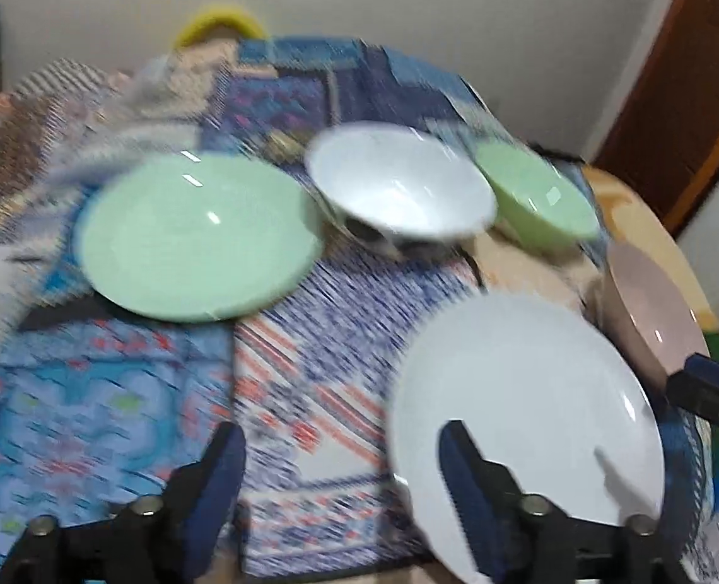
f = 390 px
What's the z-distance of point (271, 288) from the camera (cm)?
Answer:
22.8 cm.
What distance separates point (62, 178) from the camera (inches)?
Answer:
14.1 in.
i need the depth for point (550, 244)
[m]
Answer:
0.304 m.
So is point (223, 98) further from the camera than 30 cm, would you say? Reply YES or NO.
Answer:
YES.
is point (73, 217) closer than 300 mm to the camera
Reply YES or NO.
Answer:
NO.
